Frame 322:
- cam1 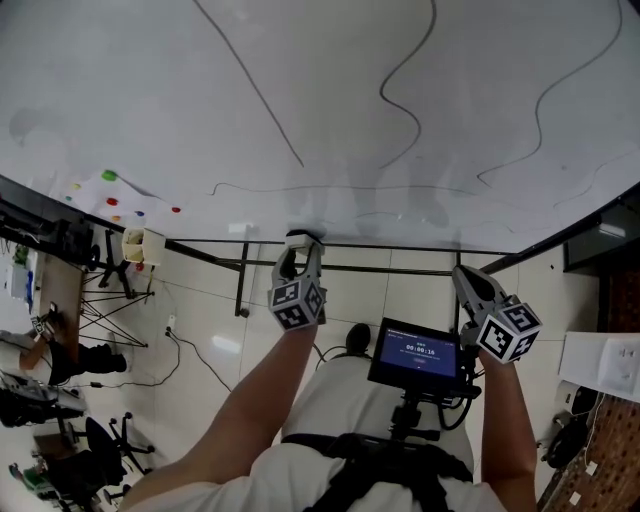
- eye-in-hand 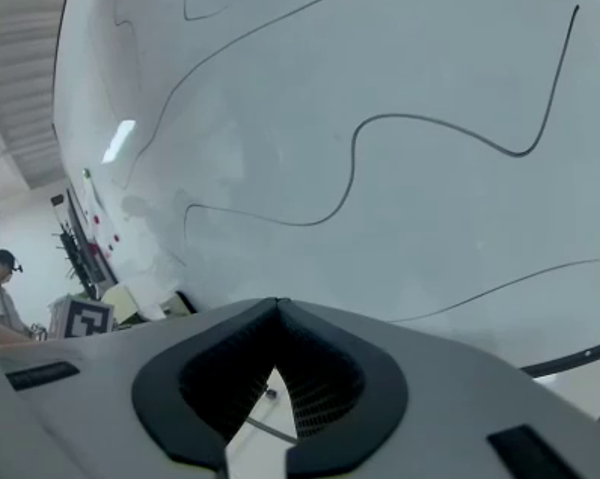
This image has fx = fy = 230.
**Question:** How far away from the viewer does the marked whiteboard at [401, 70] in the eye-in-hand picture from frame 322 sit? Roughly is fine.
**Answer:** 10 cm

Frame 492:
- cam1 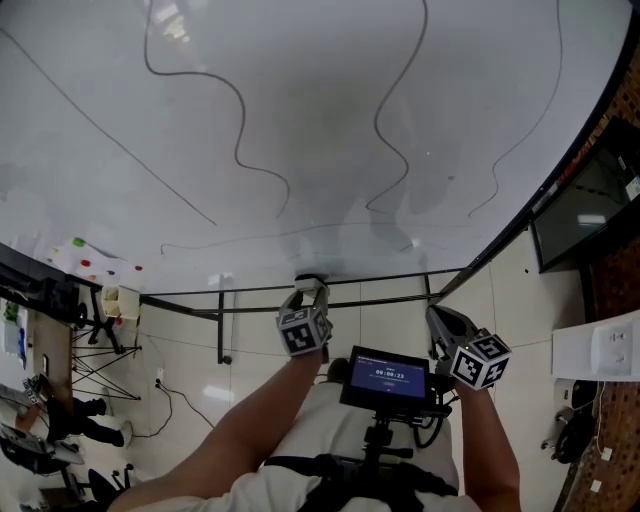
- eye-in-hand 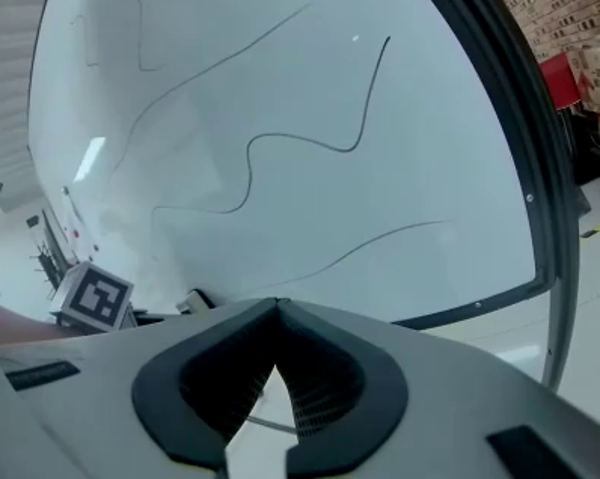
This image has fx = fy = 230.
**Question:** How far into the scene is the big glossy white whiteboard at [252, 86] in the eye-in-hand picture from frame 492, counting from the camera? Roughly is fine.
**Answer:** 17 cm

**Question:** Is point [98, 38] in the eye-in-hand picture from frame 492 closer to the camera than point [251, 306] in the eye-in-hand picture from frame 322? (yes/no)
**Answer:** No

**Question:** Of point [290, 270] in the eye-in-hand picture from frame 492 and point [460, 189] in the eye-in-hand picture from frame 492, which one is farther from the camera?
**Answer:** Point [290, 270] in the eye-in-hand picture from frame 492

